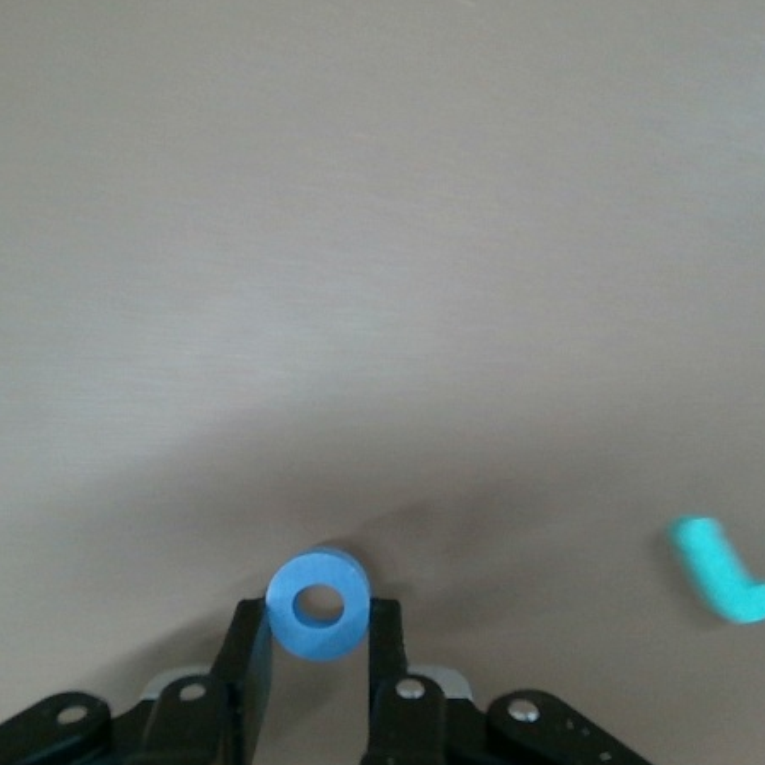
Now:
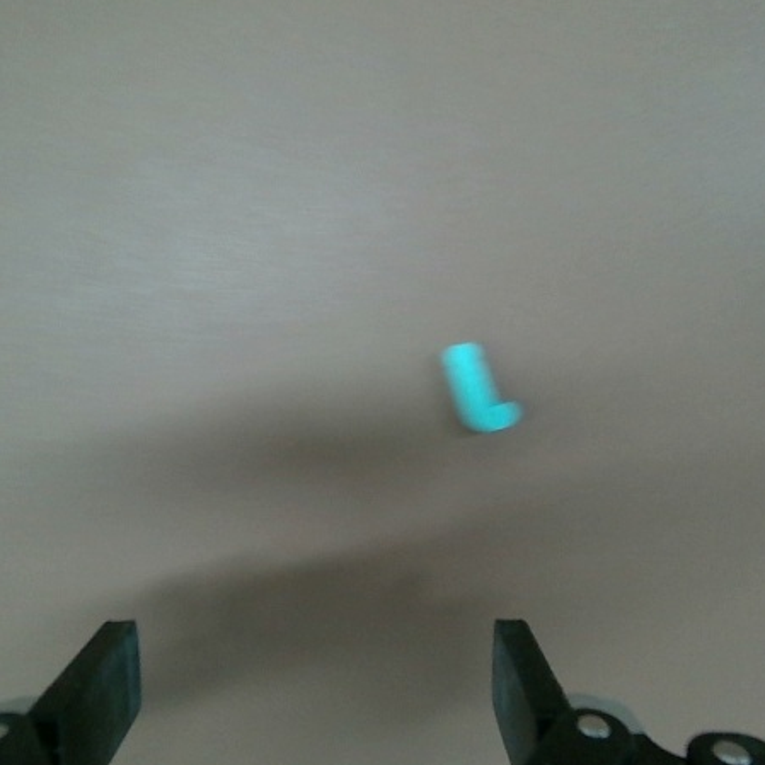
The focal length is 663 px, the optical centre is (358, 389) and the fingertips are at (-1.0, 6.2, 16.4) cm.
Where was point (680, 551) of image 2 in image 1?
out of view
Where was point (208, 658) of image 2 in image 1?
out of view
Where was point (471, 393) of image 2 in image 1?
[717, 574]
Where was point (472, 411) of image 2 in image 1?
[723, 595]
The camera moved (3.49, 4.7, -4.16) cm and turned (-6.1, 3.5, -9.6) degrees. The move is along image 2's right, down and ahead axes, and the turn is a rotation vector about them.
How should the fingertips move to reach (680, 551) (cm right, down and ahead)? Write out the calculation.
Match in image 1: out of view, so can't triangulate
Depth by eye ≈ 24.8 cm
Right of the camera ≈ 12.2 cm
Down from the camera ≈ 6.1 cm
Offset = (right, down, depth) - fingertips = (12.2, 6.1, 24.8) - (-1.0, 6.2, 16.4) = (13.2, -0.1, 8.4) cm
If I closed now, would that point be between the fingertips? no
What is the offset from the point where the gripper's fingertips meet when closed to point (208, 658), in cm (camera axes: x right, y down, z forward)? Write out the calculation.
Match in image 1: out of view, so can't triangulate
Depth by eye ≈ 22.9 cm
Right of the camera = (x - centre x) * depth / focal length = (208 - 358) * 22.9 / 663 = -5.2 cm
Down from the camera = (y - centre y) * depth / focal length = (658 - 389) * 22.9 / 663 = 9.3 cm
Offset = (right, down, depth) - fingertips = (-5.2, 9.3, 22.9) - (-1.0, 6.2, 16.4) = (-4.2, 3.1, 6.5) cm
If I closed now, would that point be between the fingertips? no
